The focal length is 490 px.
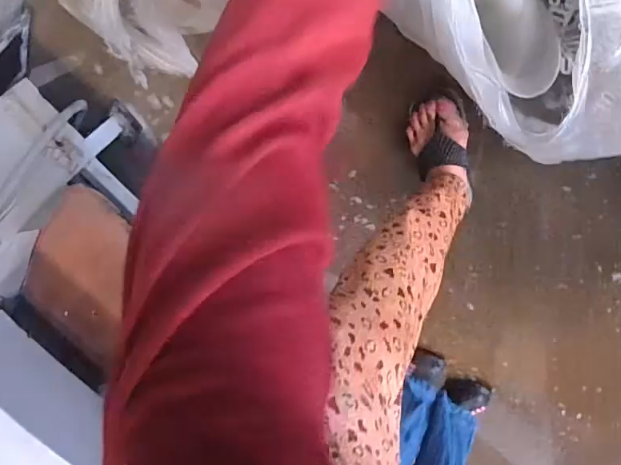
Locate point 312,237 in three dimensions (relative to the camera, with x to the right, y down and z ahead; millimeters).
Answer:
(1, 2, 178)

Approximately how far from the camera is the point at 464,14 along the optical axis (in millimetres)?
446

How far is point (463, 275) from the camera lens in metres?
0.98

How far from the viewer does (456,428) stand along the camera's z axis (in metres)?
1.18

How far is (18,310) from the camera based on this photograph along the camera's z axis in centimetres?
121.1

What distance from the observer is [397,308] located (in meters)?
0.50

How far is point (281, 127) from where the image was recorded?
0.20 m

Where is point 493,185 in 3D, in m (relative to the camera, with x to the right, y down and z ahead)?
(0.304, -0.080, 0.783)

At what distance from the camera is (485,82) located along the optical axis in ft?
1.58

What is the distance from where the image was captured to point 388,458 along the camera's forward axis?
45.4cm

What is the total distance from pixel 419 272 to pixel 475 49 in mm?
263

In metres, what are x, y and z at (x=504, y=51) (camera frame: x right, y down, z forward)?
(0.232, -0.227, 0.544)

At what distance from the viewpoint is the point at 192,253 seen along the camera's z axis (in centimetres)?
16.6
